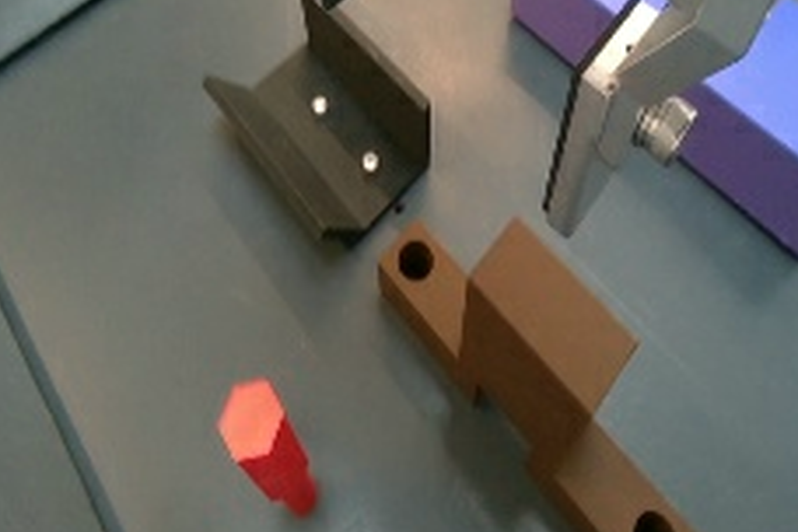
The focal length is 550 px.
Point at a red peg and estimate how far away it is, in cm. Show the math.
Location: (271, 446)
Edges: (239, 465), (295, 437)
Size in the image = √((295 − 239)² + (465 − 437)²) = 63 px
True size ≈ 2.3 cm
Distance = focal length × true size / size in the image = 550 × 2.3 / 63 = 20.1 cm
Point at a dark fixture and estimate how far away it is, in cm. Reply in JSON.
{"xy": [323, 138], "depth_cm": 36.3}
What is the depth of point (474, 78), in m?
0.393
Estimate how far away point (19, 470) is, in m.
0.257
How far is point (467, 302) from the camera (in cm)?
22.9
